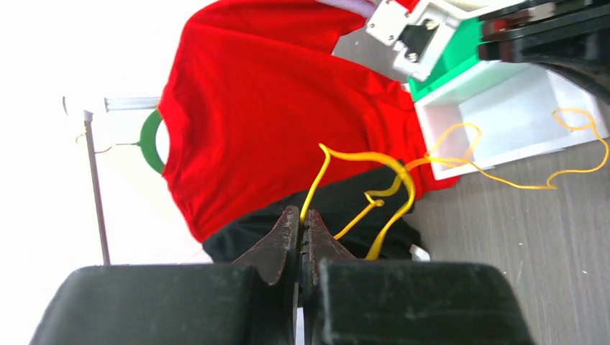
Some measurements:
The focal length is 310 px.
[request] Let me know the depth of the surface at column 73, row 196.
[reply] 0.456 m
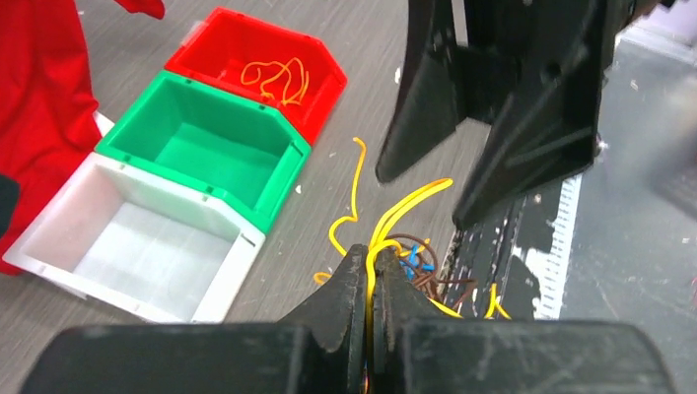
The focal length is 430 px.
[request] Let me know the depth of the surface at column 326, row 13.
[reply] 0.666 m
